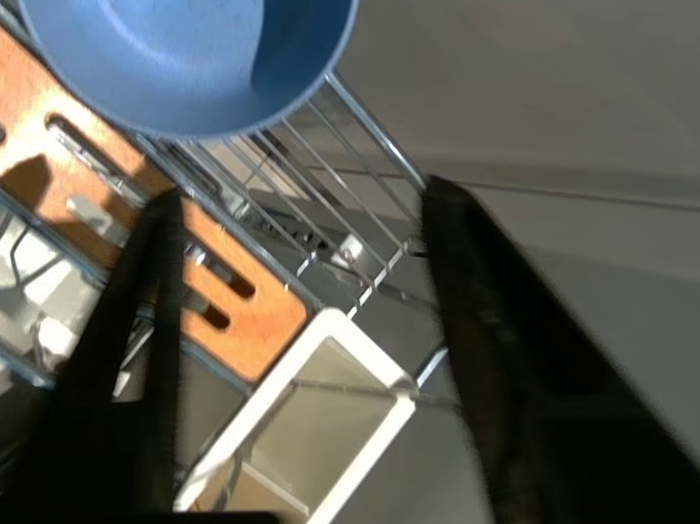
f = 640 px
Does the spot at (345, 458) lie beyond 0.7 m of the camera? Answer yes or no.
no
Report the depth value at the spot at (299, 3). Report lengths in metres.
0.233 m
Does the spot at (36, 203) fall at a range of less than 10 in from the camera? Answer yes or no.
yes
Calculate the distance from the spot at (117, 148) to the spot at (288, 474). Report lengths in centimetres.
18.0 cm
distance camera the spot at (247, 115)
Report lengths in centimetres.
22.9 cm
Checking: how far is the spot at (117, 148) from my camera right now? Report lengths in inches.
8.9 in
